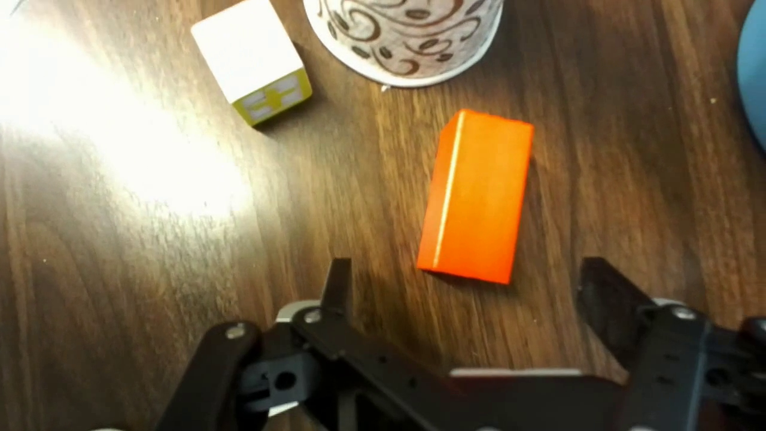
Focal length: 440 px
Estimate the physical length of the orange block seen at <479, 197> from the picture. 0.058m
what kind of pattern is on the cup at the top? brown swirls and dots
How wide must the gripper open to fit around the orange block seen at <479, 197>? 0.036m
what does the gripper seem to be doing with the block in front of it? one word grasping
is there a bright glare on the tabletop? yes, on the left side
